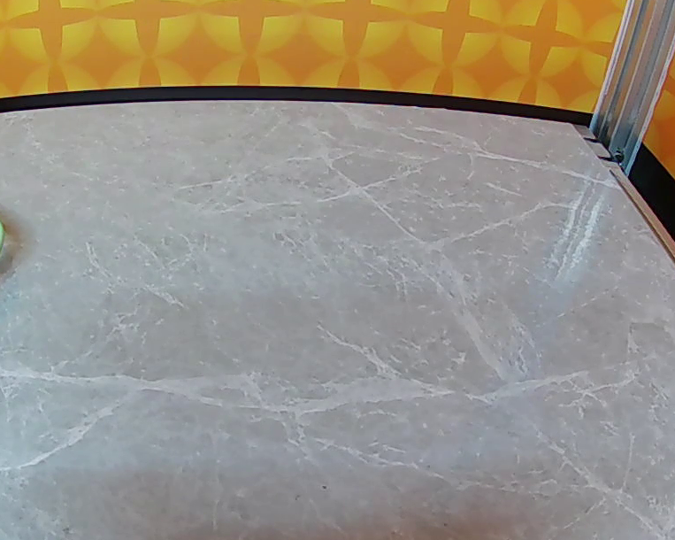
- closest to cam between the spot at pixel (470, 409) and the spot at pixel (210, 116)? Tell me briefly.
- The spot at pixel (470, 409), I think.
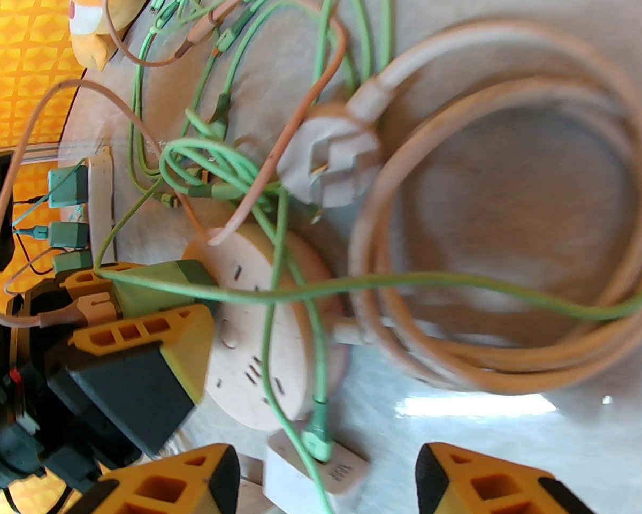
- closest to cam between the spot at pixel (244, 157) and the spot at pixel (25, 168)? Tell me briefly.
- The spot at pixel (244, 157), I think.
